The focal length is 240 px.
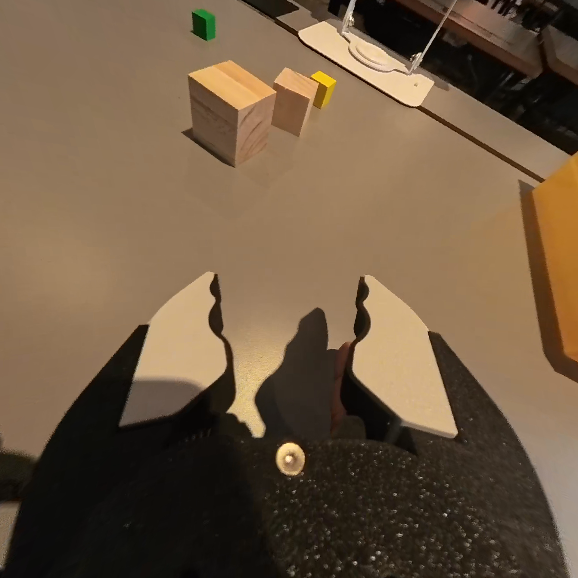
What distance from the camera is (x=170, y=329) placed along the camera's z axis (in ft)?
0.276

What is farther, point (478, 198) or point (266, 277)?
point (478, 198)

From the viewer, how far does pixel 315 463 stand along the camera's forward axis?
1.89 inches

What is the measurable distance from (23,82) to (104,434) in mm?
318

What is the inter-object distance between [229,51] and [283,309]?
1.187ft

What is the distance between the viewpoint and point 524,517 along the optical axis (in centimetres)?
4.4

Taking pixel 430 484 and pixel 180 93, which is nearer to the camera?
pixel 430 484

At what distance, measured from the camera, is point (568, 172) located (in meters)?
0.301

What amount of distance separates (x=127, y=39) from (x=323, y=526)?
0.435 m

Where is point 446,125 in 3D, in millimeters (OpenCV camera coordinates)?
(258, -268, 397)

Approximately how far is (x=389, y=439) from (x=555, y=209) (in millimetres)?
407

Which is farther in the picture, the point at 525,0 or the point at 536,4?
the point at 525,0

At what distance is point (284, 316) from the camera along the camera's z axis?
17.4 centimetres

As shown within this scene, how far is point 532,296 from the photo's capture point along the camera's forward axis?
9.90 inches

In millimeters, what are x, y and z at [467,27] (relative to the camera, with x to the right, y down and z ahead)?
(810, -1184, 1099)

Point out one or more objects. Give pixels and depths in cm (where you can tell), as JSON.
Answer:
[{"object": "small green cube", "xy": [203, 24], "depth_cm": 29.9}, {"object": "small yellow cube", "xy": [323, 89]}, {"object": "smaller plain wooden cube", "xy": [294, 101], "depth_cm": 24.5}, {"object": "clear plastic holder", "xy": [372, 56]}, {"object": "grey table", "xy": [125, 203], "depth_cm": 18.1}, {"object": "big plain wooden cube", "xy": [230, 114], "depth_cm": 19.0}]

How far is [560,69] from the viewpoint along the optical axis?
3.427 ft

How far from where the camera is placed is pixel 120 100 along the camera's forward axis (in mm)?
227
